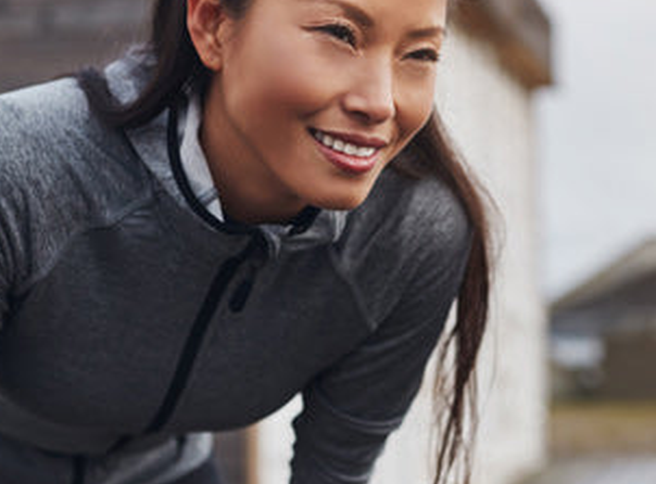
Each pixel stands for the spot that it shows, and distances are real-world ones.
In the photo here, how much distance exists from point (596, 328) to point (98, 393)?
66.1ft

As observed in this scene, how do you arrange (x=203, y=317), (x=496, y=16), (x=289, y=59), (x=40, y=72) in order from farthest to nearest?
1. (x=496, y=16)
2. (x=40, y=72)
3. (x=203, y=317)
4. (x=289, y=59)

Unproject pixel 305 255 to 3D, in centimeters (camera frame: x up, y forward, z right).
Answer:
(-1, 128, -2)

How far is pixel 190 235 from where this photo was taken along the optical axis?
4.01 ft

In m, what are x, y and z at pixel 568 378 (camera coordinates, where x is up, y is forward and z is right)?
(-1.58, 15.22, 2.77)

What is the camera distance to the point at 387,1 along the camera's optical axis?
1.07 meters

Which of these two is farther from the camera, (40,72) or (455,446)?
(40,72)

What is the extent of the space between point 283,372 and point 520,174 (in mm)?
7200

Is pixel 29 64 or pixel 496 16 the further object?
pixel 496 16

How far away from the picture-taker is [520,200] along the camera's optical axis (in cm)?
838

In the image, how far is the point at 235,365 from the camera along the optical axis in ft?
4.34

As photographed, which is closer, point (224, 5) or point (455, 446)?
point (224, 5)

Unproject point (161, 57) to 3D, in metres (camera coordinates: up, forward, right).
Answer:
(0.17, 1.22, -0.15)

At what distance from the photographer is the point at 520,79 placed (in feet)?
27.9

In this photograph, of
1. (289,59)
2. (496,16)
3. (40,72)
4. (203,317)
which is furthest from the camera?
(496,16)

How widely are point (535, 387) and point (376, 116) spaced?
789cm

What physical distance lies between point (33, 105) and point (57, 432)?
15.0 inches

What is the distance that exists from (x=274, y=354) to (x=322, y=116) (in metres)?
0.33

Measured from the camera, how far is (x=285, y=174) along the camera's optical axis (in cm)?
110

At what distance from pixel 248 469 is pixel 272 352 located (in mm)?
2929

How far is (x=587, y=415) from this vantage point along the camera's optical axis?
13082 millimetres

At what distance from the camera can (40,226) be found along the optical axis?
1.17 meters

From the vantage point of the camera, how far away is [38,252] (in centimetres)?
118
